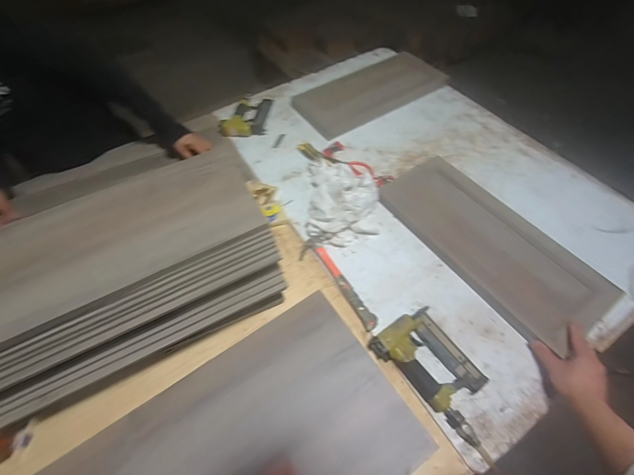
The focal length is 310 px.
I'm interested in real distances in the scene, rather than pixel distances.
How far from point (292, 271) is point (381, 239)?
24.5 cm

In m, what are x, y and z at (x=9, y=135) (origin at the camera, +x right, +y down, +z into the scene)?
(-0.880, -0.293, 0.893)

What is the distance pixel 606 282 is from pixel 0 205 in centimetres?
151.1

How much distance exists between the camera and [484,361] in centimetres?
64.0

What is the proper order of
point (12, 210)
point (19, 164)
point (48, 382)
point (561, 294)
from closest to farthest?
1. point (48, 382)
2. point (561, 294)
3. point (12, 210)
4. point (19, 164)

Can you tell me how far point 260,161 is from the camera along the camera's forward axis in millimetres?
1049

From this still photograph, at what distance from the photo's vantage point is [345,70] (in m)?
1.315

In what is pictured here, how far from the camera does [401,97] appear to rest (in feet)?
3.789

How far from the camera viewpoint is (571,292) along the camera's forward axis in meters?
0.692

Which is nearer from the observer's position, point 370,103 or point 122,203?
point 122,203

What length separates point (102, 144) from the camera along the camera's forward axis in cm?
108.2

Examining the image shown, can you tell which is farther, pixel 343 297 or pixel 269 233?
pixel 343 297

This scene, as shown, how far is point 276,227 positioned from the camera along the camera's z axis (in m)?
0.823

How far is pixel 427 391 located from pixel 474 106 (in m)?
1.019

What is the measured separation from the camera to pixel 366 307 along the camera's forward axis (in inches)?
27.10

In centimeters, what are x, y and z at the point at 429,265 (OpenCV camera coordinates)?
(27.9, 6.9, 77.0)

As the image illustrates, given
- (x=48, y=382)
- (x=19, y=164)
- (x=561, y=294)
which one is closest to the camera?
(x=48, y=382)

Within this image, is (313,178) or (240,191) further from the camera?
(313,178)

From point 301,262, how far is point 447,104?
853 mm

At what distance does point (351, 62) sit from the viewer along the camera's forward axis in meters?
1.317

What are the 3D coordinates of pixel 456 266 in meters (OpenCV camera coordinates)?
(0.334, 0.069, 0.748)

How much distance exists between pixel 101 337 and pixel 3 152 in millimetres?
779

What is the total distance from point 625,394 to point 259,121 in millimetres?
2015
